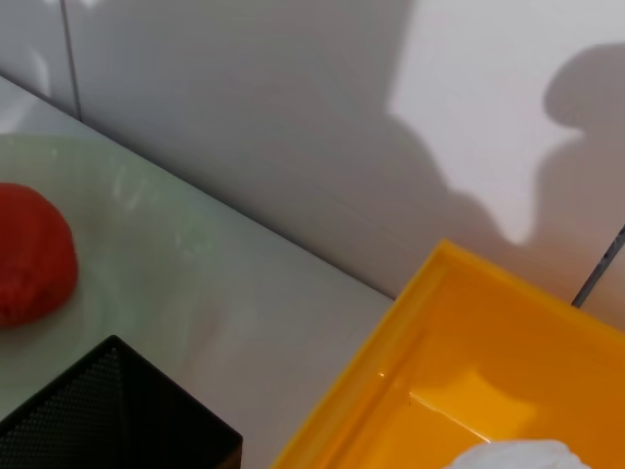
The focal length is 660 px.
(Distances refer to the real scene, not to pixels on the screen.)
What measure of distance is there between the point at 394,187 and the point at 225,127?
129 mm

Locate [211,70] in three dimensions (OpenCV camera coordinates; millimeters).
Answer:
(-65, -105, 424)

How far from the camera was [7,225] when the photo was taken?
0.364 m

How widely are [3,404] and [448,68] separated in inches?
11.42

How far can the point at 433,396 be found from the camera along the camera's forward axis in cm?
38.2

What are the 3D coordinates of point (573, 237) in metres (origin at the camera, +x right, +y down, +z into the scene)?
(0.134, 0.001, 0.341)

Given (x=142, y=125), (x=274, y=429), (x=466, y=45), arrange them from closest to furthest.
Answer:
1. (x=466, y=45)
2. (x=274, y=429)
3. (x=142, y=125)

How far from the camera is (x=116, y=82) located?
1.598 ft

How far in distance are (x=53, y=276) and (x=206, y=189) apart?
0.506 feet

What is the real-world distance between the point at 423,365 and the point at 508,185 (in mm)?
110

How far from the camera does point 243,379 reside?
15.17 inches

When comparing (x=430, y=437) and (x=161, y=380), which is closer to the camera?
(x=161, y=380)

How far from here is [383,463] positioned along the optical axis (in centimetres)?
35.9

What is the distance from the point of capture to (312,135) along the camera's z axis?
0.405 metres

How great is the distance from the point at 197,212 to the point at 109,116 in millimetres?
149

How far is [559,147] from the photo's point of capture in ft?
1.043

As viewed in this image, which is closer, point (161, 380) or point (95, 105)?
point (161, 380)

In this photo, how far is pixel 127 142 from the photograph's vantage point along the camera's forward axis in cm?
52.3

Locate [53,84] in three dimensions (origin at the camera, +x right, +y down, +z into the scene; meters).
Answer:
(-0.207, -0.120, 0.535)

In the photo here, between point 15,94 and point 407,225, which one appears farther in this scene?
point 15,94

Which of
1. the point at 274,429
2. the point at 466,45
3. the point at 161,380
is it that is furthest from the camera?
the point at 274,429

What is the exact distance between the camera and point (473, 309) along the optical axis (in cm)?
32.4

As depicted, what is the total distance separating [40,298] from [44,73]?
0.242 metres
